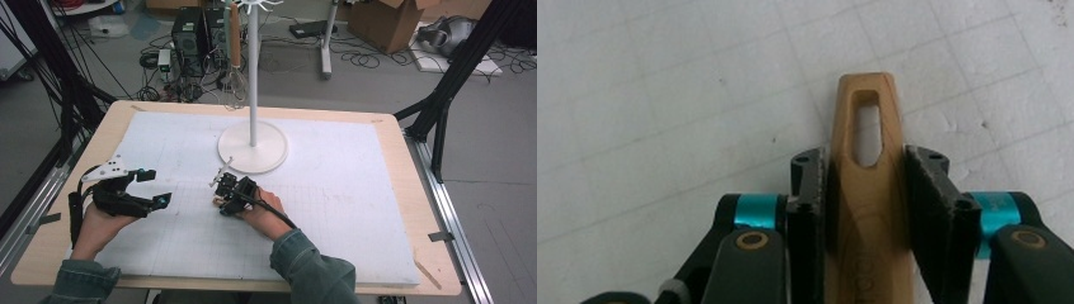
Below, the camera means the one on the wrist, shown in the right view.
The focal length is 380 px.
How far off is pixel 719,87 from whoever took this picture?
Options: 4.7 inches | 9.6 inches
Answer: 4.7 inches
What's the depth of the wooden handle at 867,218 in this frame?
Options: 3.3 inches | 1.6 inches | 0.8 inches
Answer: 3.3 inches
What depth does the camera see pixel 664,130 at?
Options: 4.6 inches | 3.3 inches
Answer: 4.6 inches
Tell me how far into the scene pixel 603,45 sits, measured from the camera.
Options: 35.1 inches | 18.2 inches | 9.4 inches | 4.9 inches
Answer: 4.9 inches
